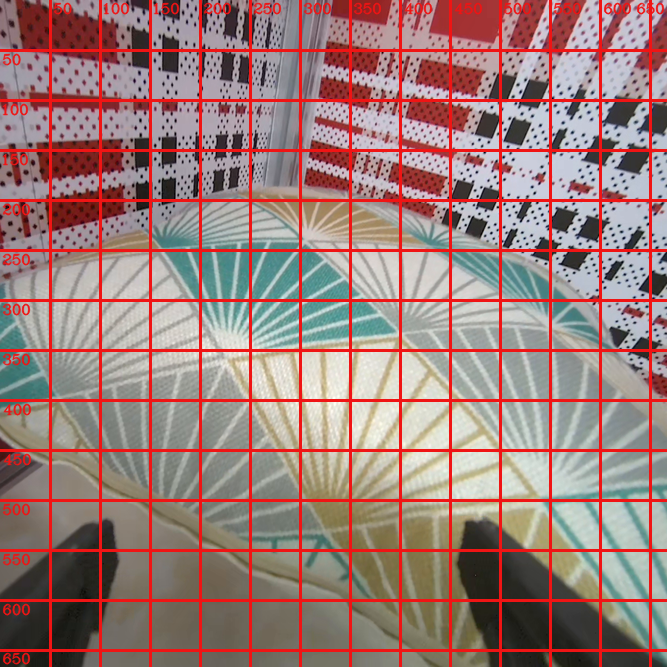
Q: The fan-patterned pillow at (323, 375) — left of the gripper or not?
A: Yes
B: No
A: B
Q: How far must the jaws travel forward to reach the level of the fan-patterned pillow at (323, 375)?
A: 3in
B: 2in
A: A
